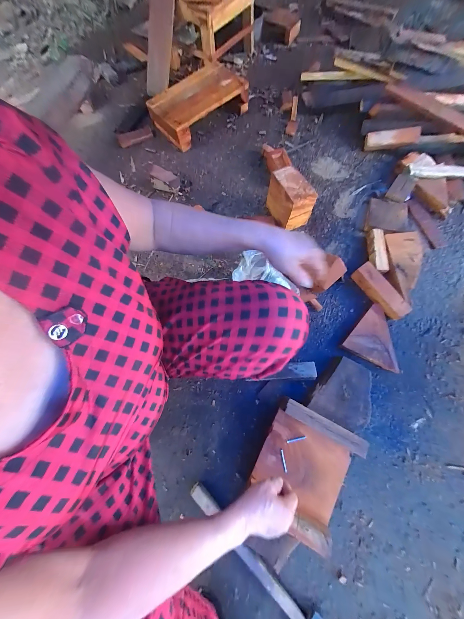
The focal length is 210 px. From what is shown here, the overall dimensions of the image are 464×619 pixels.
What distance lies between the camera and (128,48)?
119.3cm

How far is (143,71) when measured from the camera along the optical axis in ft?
3.667

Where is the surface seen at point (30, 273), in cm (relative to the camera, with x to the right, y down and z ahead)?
(-15.0, -2.7, 15.8)

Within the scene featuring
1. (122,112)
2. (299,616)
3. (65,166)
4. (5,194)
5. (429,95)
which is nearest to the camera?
(5,194)

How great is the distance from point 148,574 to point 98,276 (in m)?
0.328

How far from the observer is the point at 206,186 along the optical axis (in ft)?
2.977

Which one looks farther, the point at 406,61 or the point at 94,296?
the point at 406,61

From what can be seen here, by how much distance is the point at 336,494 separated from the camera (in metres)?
0.494

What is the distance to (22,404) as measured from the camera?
168 mm

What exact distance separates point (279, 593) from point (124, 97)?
6.482ft

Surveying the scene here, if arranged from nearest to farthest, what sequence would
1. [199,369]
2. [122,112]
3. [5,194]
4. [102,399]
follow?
[5,194], [102,399], [199,369], [122,112]

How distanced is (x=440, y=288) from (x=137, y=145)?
1.314 meters

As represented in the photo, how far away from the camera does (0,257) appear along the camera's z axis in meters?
0.144

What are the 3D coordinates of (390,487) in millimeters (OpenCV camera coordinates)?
(408, 457, 547)

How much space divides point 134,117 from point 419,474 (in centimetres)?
177.5

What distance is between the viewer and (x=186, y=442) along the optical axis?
23.73 inches

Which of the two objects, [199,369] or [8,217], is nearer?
[8,217]

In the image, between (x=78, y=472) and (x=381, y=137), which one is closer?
(x=78, y=472)

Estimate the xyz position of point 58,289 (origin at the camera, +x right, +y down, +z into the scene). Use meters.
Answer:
(-0.142, -0.017, 0.174)

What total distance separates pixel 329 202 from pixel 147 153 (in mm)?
814

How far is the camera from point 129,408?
0.238 m

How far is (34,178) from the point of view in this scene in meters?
0.151

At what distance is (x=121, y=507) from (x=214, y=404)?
334 millimetres
